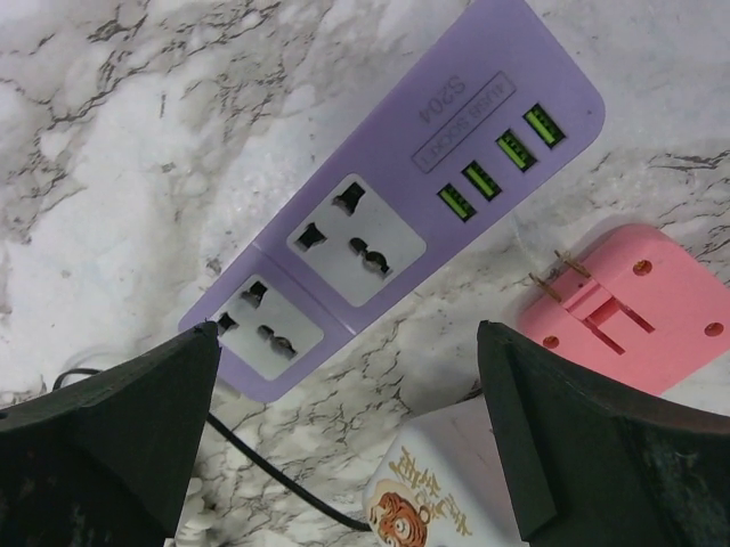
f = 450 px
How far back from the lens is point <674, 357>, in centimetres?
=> 16.0 centimetres
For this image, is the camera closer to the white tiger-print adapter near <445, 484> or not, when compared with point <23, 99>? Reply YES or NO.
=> YES
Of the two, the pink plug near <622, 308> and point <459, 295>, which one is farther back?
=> point <459, 295>
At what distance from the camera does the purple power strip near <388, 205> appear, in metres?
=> 0.136 metres
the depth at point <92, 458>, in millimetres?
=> 81 millimetres
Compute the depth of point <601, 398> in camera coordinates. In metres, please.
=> 0.082 metres
